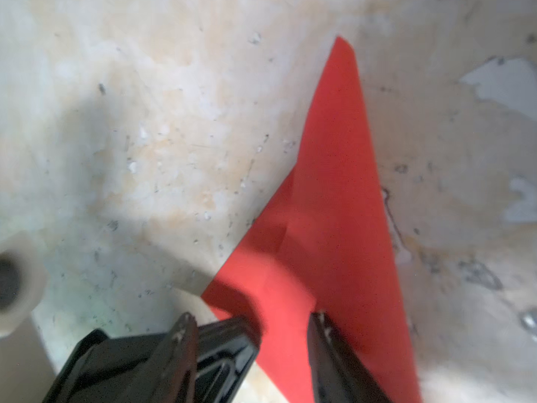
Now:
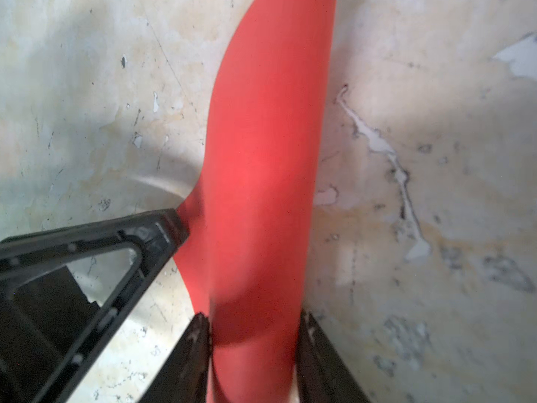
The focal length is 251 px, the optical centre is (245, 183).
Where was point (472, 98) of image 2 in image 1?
[442, 121]
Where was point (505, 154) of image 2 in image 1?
[474, 172]
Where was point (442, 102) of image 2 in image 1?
[414, 125]
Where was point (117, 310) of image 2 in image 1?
moved
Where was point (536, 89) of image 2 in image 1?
[500, 111]
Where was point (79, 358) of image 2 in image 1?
moved
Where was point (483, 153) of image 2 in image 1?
[454, 172]
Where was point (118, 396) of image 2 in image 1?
hidden
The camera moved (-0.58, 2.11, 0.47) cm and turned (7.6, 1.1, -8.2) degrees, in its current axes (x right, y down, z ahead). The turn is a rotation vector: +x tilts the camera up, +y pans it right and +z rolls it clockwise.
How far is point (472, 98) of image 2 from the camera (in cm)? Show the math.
Match in image 1: (442, 121)
Lens distortion: small, but non-square pixels can throw off triangulation
Depth by eye: about 6.4 cm
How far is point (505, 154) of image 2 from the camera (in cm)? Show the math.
Match in image 1: (474, 172)
Lens distortion: small
With the camera's turn undone = (474, 172) rotated by (-7.6, -1.1, 8.2) degrees = (465, 237)
Parallax in y = 237 - 154 = 83 px
Pixels from centre = 237 - 183 = 54 px
Depth = (focal length * move down - pixels from centre * move ahead) / parallax = (251 * 2.11 - 54 * 0.47) / 83 = (529.61 - 25.38) / 83 = 504.23 / 83 = 6.1 cm
